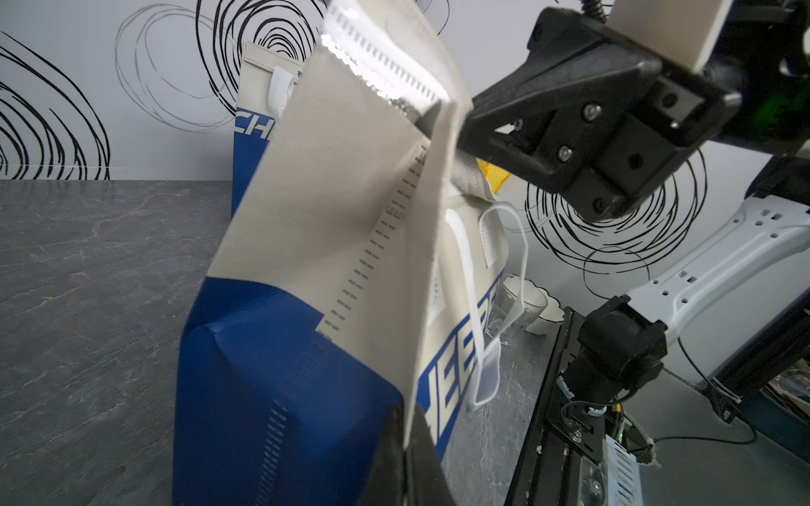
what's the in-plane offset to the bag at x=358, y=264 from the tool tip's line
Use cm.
Left by 1.4 centimetres; up by 4.5 centimetres.

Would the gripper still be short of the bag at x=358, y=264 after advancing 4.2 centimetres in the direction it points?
No.

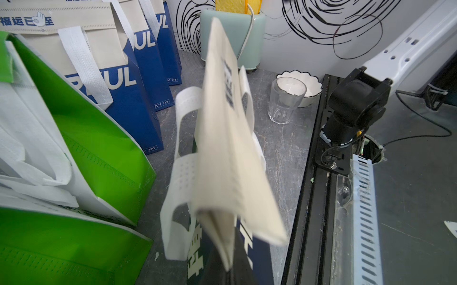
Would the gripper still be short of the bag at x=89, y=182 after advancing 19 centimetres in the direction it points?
No.

